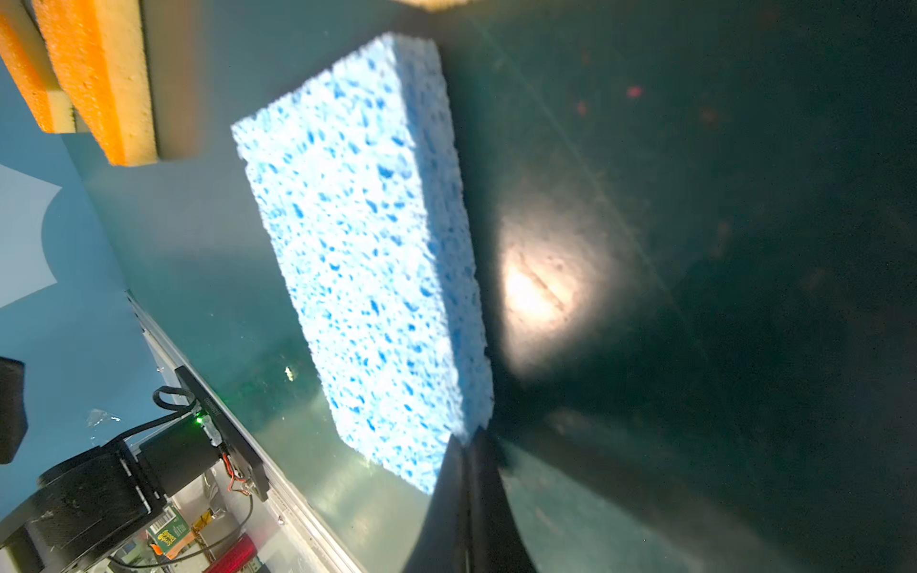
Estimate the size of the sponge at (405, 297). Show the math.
Real span ≈ 8.8 cm
Opposite edges: (327, 71), (453, 434)
Span in the image = sqrt((453 - 327)^2 + (434 - 71)^2) = 384 px
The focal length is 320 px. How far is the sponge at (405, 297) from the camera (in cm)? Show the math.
Distance from the camera = focal length * real span / span in the image = 320 * 8.8 / 384 = 7.3 cm
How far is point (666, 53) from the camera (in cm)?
4.8
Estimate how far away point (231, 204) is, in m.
0.157
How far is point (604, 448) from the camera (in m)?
0.079
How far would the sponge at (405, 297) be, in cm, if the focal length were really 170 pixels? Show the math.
Distance from the camera = focal length * real span / span in the image = 170 * 8.8 / 384 = 3.9 cm
